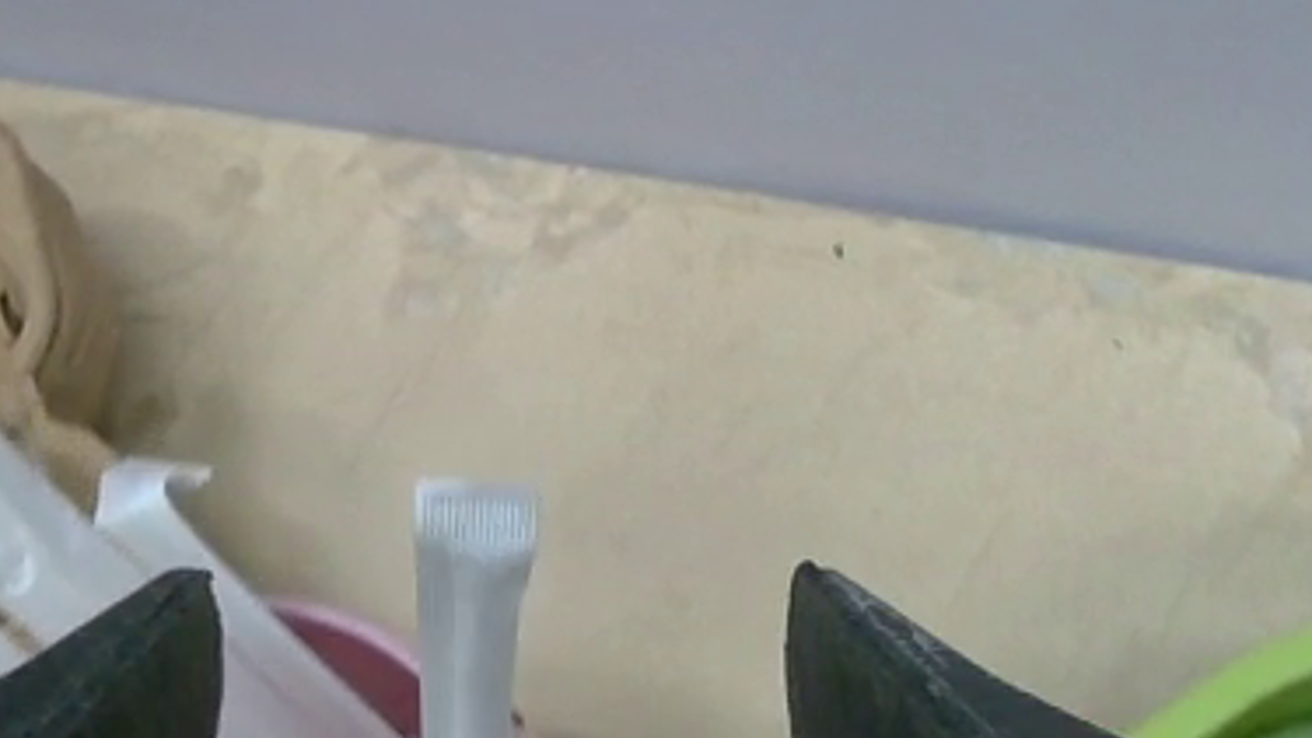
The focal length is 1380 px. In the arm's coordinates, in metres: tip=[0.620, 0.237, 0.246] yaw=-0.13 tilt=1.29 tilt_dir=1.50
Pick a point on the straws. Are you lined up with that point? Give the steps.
Straws: pixel (474, 694)
Going straight down, the gripper lands at: (529, 642)
Offset right in the image ≈ -0.009 m
Offset up in the image ≈ -0.003 m
Image right, in the arm's axes = (cos(yaw), sin(yaw)) = (cos(-0.13), sin(-0.13)) = (0.992, -0.130)
Image up, in the arm's axes = (-sin(yaw), cos(yaw)) = (0.130, 0.992)
Move = offset right × image right + offset up × image up = -0.009 × (0.992, -0.130) + (-0.003) × (0.130, 0.992) = (-0.009, -0.002) m
Goal = tip + move = (0.620, 0.237) + (-0.009, -0.002) = (0.611, 0.235) m
Distance to move = √((-0.009)² + (-0.002)²) = 0.009 m
Lined up (within 0.02 m)? 0.009 < 0.02, so yes
